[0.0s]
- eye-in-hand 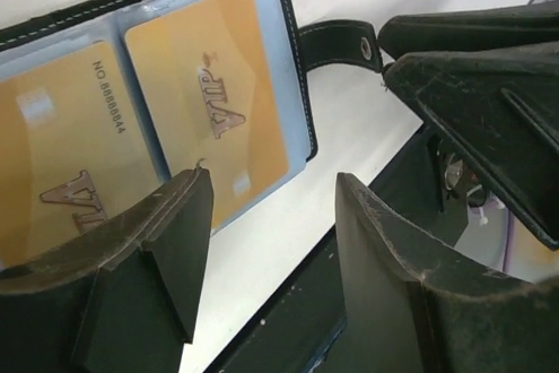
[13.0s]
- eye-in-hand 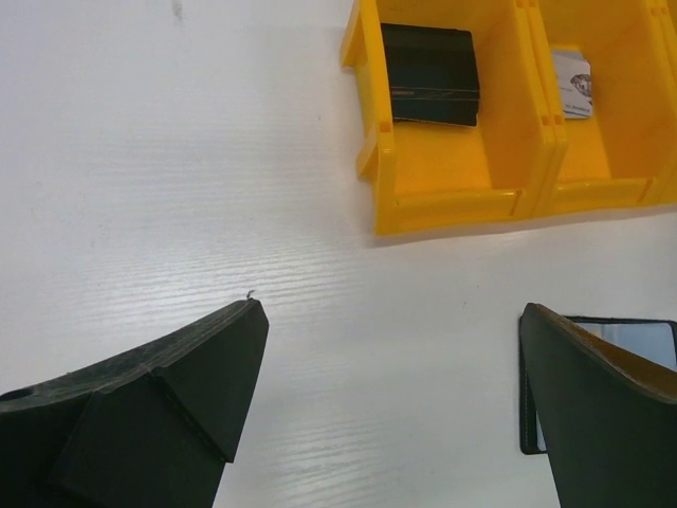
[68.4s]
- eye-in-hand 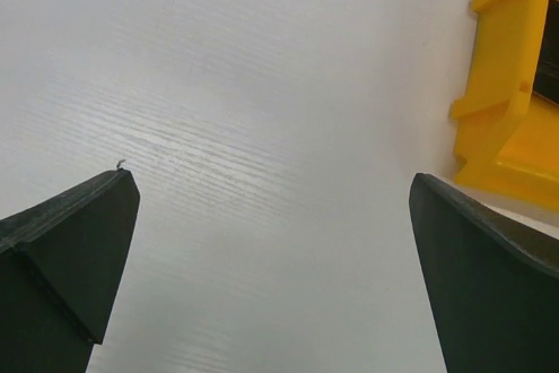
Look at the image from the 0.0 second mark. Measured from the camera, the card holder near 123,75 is 16 cm away.
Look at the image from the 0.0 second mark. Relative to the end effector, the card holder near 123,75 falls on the left.
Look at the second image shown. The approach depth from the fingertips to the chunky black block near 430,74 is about 25 cm.
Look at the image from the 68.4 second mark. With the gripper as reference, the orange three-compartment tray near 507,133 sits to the right.
